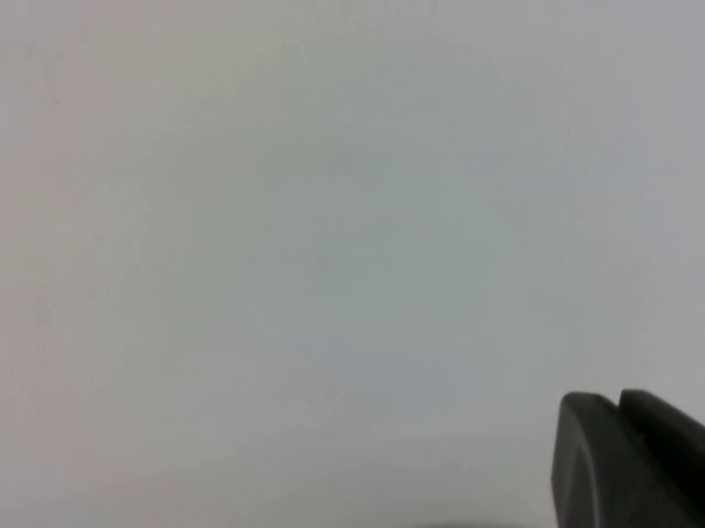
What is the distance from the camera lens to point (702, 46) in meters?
0.335

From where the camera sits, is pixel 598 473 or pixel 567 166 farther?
pixel 567 166

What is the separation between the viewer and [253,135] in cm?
35.2

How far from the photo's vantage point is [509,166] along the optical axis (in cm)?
34.8

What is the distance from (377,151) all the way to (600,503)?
0.939 feet

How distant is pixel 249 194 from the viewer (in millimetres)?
357

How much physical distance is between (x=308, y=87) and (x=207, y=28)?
0.060 metres

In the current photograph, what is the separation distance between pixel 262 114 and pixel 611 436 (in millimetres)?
290

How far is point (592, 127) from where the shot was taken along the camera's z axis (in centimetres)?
34.3

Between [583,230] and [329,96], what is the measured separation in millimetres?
150

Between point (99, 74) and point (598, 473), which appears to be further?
point (99, 74)

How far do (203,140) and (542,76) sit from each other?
17.9 cm

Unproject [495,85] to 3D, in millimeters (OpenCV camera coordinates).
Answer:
(75, -97, 342)

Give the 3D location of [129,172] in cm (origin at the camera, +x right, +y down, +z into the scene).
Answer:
(-11.7, -5.4, 35.9)

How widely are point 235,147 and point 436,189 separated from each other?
10.9 cm

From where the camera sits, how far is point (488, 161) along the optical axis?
348 millimetres

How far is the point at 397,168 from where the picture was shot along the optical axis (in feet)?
1.151

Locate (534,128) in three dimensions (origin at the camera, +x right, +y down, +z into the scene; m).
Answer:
(0.096, -0.075, 0.345)

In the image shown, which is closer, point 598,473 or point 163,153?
point 598,473

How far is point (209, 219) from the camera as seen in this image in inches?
14.21

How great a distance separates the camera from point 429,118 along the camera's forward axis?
34.6cm
